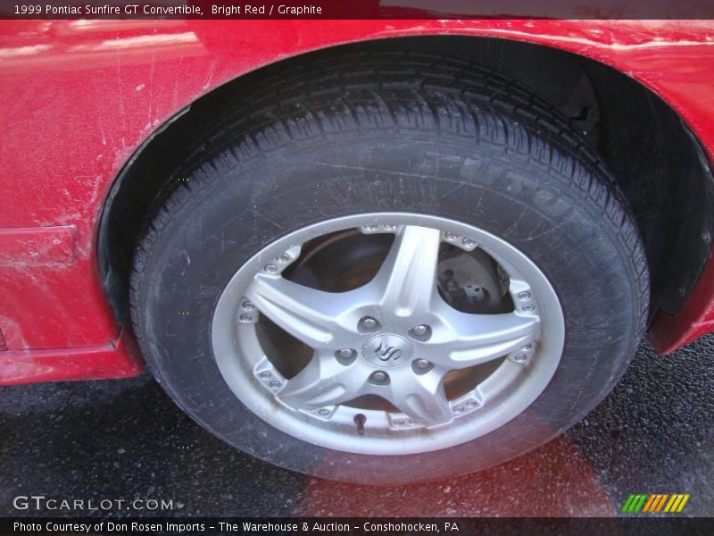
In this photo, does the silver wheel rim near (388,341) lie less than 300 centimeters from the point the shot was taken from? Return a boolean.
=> true
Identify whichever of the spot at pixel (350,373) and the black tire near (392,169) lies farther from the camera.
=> spot at pixel (350,373)
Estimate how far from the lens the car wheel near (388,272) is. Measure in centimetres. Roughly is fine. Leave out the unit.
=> 122
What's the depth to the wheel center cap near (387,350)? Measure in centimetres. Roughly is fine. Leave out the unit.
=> 127
